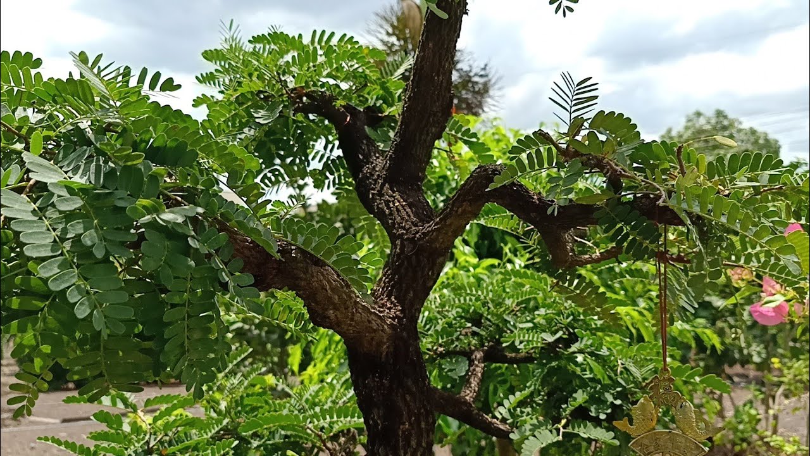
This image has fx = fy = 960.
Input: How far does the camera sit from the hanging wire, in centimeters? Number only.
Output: 92.0
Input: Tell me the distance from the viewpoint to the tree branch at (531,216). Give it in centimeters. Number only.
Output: 83.4
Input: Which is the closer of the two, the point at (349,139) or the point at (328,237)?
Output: point at (328,237)
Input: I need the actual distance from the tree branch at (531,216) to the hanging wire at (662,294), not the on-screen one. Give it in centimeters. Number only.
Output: 17.7
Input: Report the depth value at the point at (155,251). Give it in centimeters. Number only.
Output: 61.2
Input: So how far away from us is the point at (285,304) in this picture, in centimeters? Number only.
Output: 89.4
